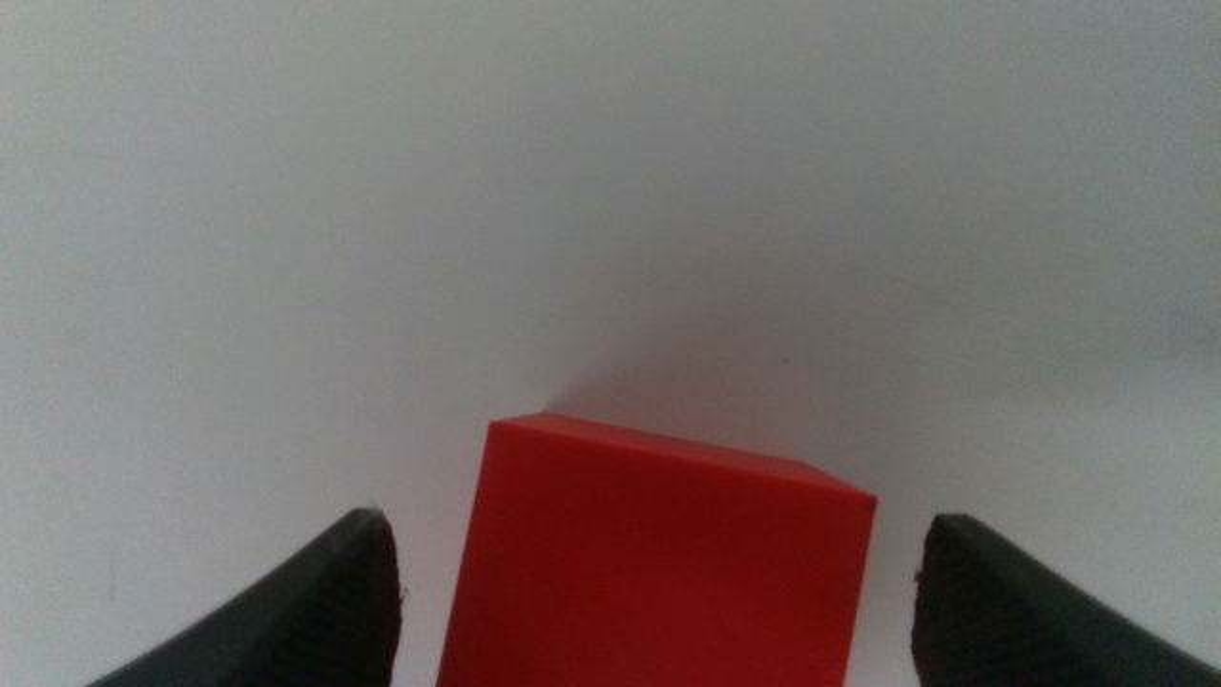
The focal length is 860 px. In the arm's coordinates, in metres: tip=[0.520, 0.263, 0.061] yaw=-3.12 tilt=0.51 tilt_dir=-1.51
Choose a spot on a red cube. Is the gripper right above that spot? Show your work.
Red cube: pixel (659, 556)
Where the gripper would land: (651, 580)
Error right in the image: about 0.000 m
Error up in the image: about 0.004 m
Image right, in the arm's axes = (cos(yaw), sin(yaw)) = (cos(-3.12), sin(-3.12)) = (-1.000, -0.022)
Image up, in the arm's axes = (-sin(yaw), cos(yaw)) = (0.022, -1.000)
Move = error right * image right + error up * image up = 0.000 * (-1.000, -0.022) + 0.004 * (0.022, -1.000) = (0.000, -0.004) m
Goal = tip + move = (0.520, 0.263) + (0.000, -0.004) = (0.520, 0.259) m
Distance to move = sqrt(0.000^2 + (-0.004)^2) = 0.004 m
Lined up (within 0.02 m)? 0.004 < 0.02, so yes
